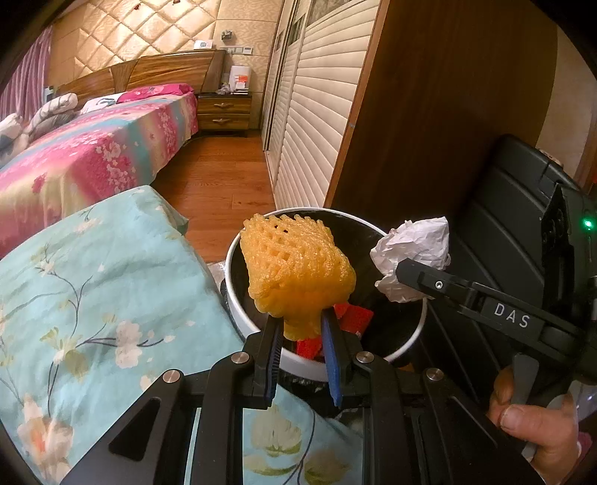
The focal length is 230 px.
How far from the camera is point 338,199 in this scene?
1.322 feet

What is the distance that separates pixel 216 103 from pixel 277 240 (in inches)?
82.34

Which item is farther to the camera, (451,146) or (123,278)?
(451,146)

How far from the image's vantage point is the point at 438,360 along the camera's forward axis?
52.8 centimetres

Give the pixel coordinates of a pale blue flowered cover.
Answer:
(93, 280)

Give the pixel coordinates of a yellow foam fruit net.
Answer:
(296, 269)

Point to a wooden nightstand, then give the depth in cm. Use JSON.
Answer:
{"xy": [223, 111], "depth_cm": 165.9}

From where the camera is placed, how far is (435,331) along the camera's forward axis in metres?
0.558

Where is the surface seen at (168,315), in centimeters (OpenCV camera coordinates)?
(-10.6, 4.6, 16.3)

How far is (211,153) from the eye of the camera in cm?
152.5

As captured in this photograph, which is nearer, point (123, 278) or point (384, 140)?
point (123, 278)

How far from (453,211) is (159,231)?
1.987 feet

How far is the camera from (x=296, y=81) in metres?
0.875

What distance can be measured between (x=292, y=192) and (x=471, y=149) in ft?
2.314

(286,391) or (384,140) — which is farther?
(384,140)

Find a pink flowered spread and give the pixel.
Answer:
[86, 157]

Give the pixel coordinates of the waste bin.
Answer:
[238,294]

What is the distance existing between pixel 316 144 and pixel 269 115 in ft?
3.752

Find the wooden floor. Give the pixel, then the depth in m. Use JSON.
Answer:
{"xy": [220, 186], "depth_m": 1.215}

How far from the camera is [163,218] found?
23.9 cm

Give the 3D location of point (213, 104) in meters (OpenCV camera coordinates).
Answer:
(-0.744, -1.301, 1.592)

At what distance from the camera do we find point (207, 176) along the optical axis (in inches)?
50.01

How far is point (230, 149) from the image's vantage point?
1644 mm
